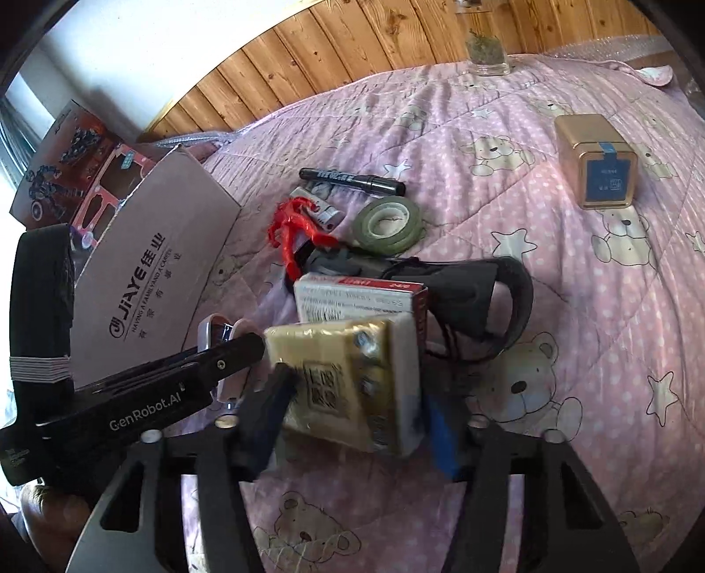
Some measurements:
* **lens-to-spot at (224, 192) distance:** 0.283 m.
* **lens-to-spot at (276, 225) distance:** 0.224 m.
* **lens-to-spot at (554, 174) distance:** 0.143 m.
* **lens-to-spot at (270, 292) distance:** 0.203 m.
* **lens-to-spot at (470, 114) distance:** 0.218 m.
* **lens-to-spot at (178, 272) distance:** 0.228 m.
